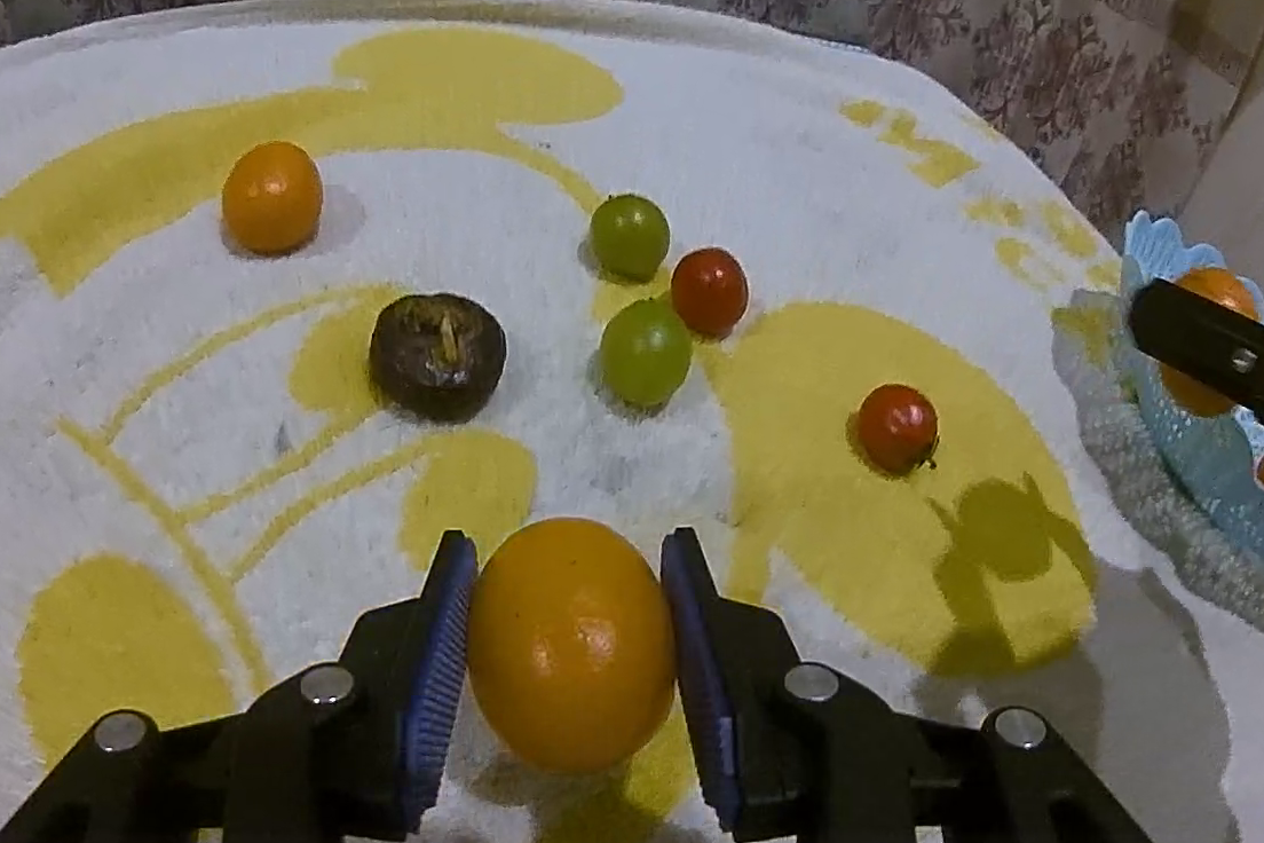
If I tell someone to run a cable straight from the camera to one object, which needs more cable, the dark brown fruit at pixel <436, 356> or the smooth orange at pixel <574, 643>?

The dark brown fruit.

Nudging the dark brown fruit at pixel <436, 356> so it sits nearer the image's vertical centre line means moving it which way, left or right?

Right.

